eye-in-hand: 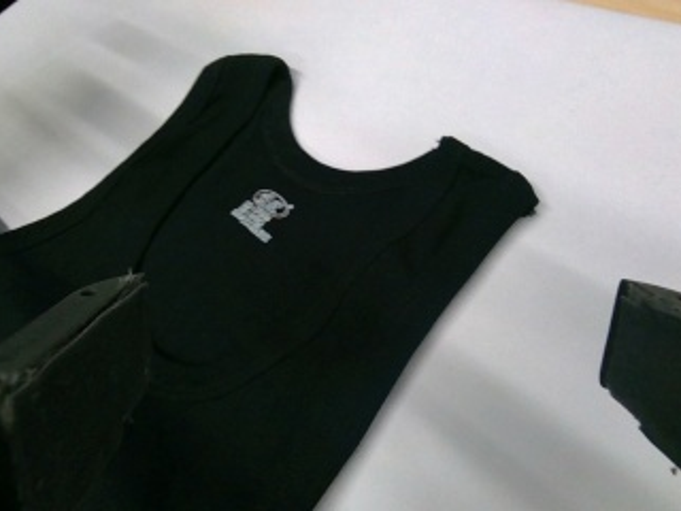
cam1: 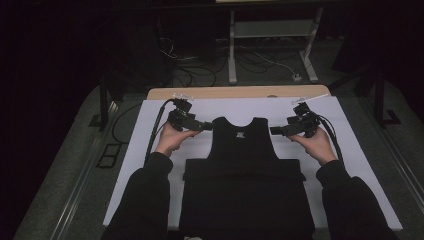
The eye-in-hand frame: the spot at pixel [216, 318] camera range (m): 0.20
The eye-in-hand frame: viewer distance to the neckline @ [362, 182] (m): 0.22
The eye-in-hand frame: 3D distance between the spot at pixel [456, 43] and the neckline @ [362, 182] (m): 0.10
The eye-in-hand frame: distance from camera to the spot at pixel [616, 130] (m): 0.20
